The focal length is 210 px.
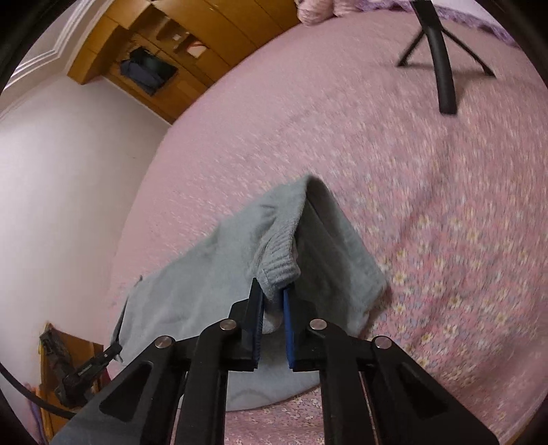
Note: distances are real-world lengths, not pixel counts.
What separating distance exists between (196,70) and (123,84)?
1245 millimetres

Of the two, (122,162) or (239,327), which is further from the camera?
(122,162)

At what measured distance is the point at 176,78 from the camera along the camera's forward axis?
2222 millimetres

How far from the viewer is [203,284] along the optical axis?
0.25m

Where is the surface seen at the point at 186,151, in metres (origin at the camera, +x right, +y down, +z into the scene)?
(-0.283, -0.259, 0.613)

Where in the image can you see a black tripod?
[441,61]

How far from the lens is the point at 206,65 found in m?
2.08

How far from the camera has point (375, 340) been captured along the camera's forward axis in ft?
0.22

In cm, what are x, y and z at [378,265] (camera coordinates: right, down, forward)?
(8.0, 2.7, 14.6)

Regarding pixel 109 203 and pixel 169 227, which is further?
pixel 109 203

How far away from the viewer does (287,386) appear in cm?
15.1

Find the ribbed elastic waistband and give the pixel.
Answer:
[281,253]

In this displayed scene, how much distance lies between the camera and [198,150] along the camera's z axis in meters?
0.53

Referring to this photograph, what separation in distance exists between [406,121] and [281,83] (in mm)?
354

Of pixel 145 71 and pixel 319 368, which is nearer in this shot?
pixel 319 368

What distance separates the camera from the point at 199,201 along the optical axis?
37.1 centimetres

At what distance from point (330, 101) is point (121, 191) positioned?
7.271 ft

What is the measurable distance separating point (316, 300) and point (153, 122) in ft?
11.10

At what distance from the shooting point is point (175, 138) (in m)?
0.89

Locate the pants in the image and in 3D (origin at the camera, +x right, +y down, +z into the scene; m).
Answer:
(205, 274), at (-0.086, 0.055, 0.254)

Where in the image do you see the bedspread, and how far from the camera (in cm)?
[411,205], 14.5 cm
